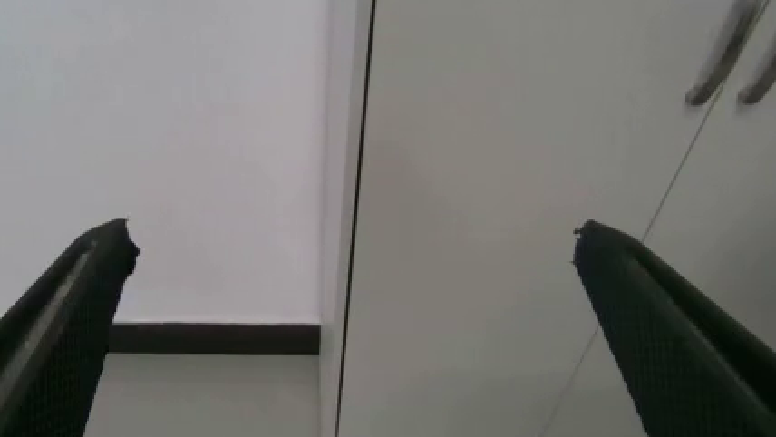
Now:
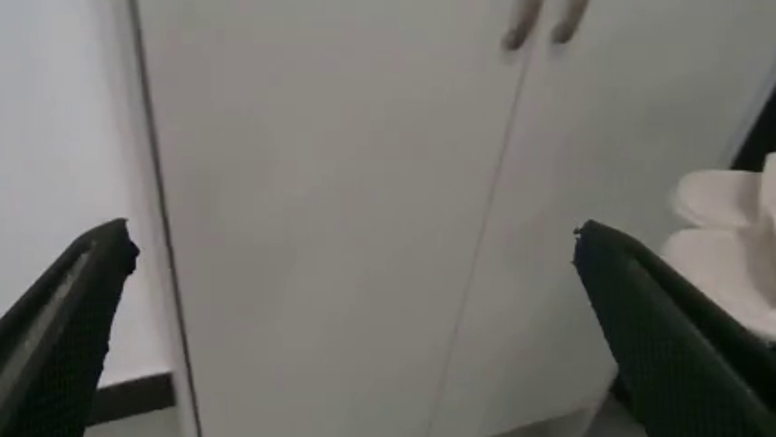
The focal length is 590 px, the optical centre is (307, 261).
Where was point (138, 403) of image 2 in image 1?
[290, 346]
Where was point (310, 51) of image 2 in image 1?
[501, 91]
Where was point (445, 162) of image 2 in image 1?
[606, 196]
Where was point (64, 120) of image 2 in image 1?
[279, 101]
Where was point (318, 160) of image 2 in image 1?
[490, 178]
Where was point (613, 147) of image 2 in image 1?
out of view
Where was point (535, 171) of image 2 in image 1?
[698, 216]
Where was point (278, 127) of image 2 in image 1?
[461, 148]
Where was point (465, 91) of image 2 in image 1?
[638, 137]
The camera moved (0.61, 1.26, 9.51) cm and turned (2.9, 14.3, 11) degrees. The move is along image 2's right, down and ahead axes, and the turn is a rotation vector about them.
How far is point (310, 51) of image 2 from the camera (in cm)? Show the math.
Same point in image 1: (501, 91)
Lens distortion: small
Corrected for the turn = (501, 91) rotated by (-2.9, -14.3, -11) degrees = (316, 111)
Shift in y = 111 - 51 = 60 px
Pixels from centre = 111 - 261 = -150 px
Depth = (focal length · move down - pixels from centre · move ahead) / shift = (590 · 1.26 - (-150) · 9.51) / 60 = (743.4 - (-1426.5)) / 60 = 2169.9 / 60 = 36.2 cm
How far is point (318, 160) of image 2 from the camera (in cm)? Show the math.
Same point in image 1: (490, 178)
Lens distortion: small
Corrected for the turn = (490, 178) rotated by (-2.9, -14.3, -11) degrees = (322, 193)
Shift in y = 193 - 160 = 33 px
Pixels from centre = 193 - 261 = -68 px
Depth = (focal length · move down - pixels from centre · move ahead) / shift = (590 · 1.26 - (-68) · 9.51) / 33 = (743.4 - (-646.68)) / 33 = 1390.08 / 33 = 42.1 cm
